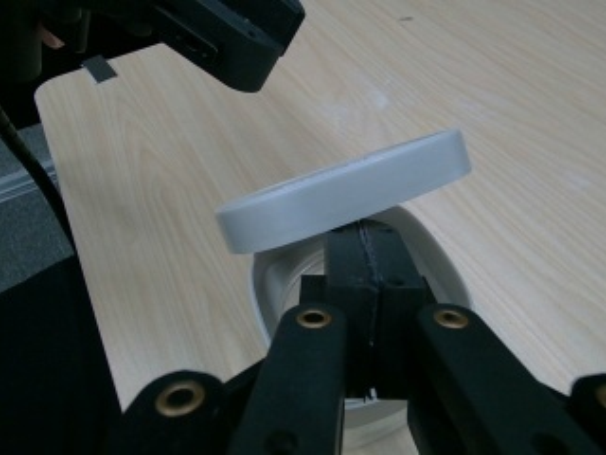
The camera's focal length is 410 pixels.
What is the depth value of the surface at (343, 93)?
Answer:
Around 0.374 m.
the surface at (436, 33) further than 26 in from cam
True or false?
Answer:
false
